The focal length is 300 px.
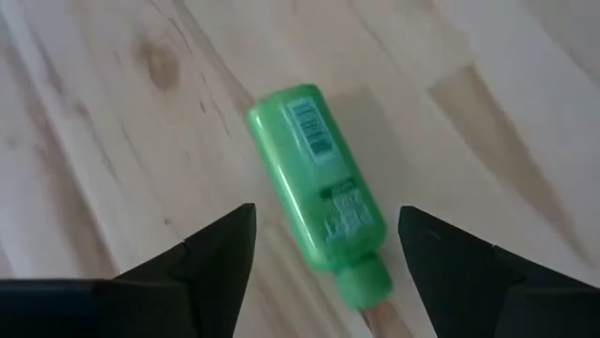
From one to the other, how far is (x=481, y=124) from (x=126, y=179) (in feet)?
0.60

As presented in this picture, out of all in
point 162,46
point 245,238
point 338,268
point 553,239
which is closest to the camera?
point 245,238

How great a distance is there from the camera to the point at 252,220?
0.10 m

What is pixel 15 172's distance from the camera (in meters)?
0.15

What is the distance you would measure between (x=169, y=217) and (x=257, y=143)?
0.06m

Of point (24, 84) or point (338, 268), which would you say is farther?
point (24, 84)

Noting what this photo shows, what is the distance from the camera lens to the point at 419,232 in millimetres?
90

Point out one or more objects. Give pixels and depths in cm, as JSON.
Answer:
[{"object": "counter", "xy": [488, 132], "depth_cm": 15.6}, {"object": "green bottle", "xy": [317, 178], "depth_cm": 12.3}]

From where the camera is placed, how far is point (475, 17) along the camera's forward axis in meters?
0.17

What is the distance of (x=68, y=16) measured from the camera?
0.561 ft

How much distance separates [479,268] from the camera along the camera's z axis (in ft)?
0.21

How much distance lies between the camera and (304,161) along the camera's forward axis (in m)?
0.12

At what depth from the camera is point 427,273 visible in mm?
86

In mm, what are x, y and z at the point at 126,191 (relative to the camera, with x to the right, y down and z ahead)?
(-87, 9, 148)

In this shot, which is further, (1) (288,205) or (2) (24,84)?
(2) (24,84)

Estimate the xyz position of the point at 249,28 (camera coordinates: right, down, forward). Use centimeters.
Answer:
(-2.9, -8.0, 17.0)

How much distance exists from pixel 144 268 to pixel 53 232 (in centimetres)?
11.8

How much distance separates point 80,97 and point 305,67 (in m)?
0.12
